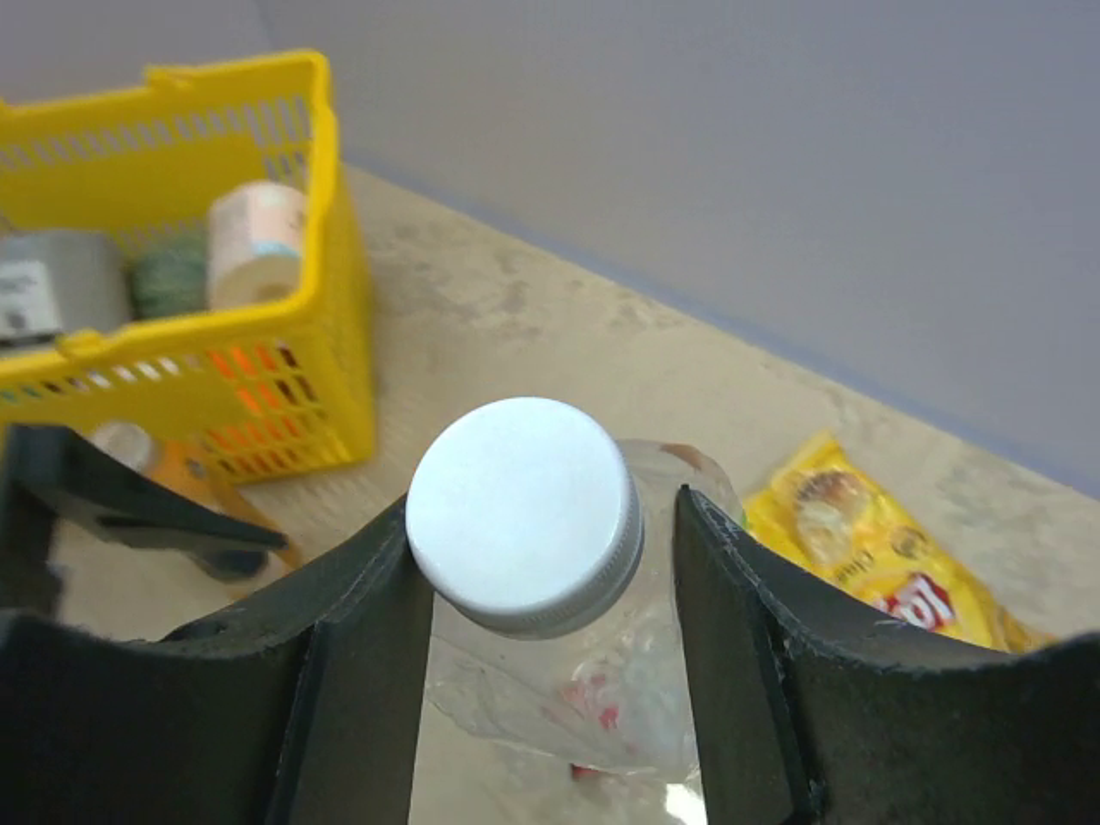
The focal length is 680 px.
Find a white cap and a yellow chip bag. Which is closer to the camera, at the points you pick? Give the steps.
White cap: at (521, 507), depth ~ 11.2 cm
Yellow chip bag: at (822, 514), depth ~ 55.1 cm
Depths: 11.2 < 55.1
Closer to the camera: white cap
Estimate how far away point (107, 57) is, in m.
0.693
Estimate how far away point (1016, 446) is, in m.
0.585
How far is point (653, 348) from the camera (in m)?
0.686
